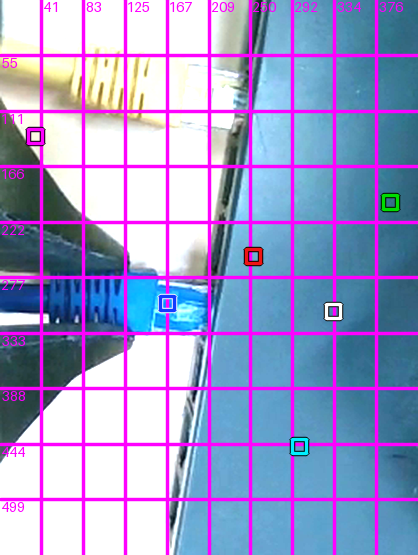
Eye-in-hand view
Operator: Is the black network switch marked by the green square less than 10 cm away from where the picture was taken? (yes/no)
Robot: No
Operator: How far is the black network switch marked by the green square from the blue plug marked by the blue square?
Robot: 5.0 cm
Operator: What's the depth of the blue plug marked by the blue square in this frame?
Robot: 14.2 cm
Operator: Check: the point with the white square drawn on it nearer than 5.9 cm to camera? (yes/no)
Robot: No
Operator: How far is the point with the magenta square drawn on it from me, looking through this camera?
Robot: 14.7 cm
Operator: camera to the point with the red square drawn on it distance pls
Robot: 13.6 cm
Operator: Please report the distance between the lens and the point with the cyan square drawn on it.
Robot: 14.5 cm
